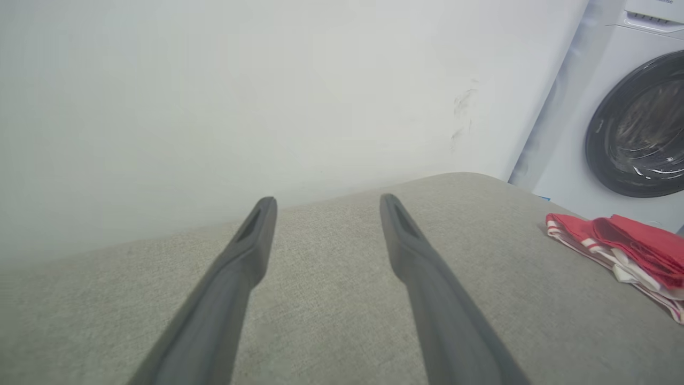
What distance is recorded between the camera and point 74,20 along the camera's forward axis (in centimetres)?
26.9

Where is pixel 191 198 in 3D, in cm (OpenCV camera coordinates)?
(-23.9, 2.4, 42.2)

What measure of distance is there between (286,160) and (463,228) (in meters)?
0.316

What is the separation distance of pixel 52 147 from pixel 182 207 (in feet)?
0.568

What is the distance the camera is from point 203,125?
38.7 centimetres

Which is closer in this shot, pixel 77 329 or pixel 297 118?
pixel 77 329

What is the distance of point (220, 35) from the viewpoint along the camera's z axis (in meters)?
0.349

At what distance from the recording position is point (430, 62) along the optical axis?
0.572 metres

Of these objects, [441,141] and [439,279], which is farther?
[441,141]

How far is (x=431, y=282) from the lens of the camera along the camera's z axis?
6.9cm

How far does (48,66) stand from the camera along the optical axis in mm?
272

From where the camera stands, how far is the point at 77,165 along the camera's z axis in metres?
0.325

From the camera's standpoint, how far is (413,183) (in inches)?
18.64

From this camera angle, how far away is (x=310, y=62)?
43.2 cm

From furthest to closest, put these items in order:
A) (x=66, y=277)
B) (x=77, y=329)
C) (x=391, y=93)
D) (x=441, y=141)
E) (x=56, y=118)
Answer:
(x=441, y=141)
(x=391, y=93)
(x=56, y=118)
(x=66, y=277)
(x=77, y=329)

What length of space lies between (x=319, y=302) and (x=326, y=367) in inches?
1.96

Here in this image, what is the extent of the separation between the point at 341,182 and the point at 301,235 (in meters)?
0.301

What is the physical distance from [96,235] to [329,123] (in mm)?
408

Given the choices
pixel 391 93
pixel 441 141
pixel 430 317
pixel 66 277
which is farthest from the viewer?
pixel 441 141

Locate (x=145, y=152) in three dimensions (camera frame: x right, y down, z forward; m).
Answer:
(-0.271, -0.043, 0.361)

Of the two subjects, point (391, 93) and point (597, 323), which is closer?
point (597, 323)

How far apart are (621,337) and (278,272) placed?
0.308 meters

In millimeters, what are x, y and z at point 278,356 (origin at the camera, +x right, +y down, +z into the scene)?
(-40, 113, 169)
